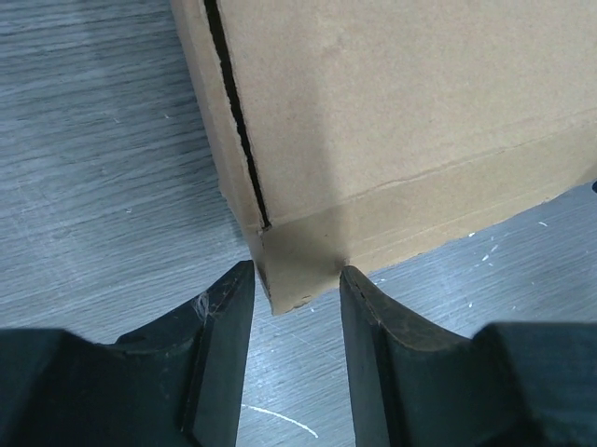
Seen from the camera, the spot at pixel (369, 150) lies at a depth of 13.5 cm.
From where the picture was taken, the spot at pixel (419, 230) is about 17.0 cm away.
From where the picture was taken, the spot at pixel (240, 432) is about 22.8 cm away.
From where the picture was taken, the spot at pixel (243, 325) is about 12.7 cm away.
The camera depth at the spot at pixel (177, 89) is 14.2 cm.
Given the spot at pixel (110, 325) and the spot at pixel (297, 312), the farther one from the lens is the spot at pixel (297, 312).
